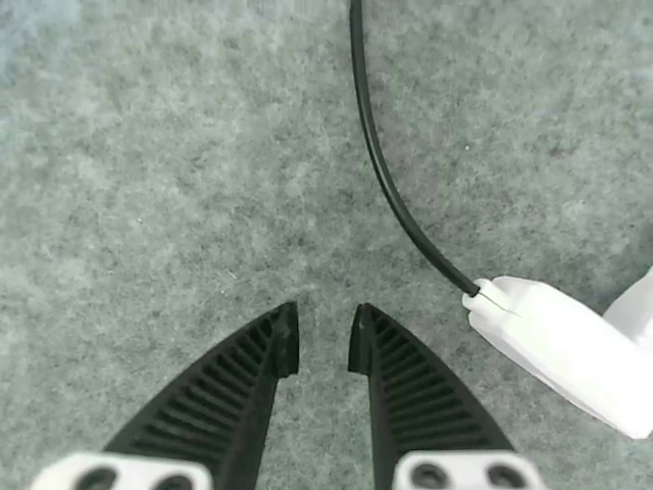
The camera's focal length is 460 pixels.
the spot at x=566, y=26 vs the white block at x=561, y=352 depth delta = 1 in.
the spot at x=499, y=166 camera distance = 6 in.
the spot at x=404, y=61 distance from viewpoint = 6 in.
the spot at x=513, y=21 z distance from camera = 6 in.
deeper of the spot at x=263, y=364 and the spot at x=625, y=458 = The spot at x=625, y=458.
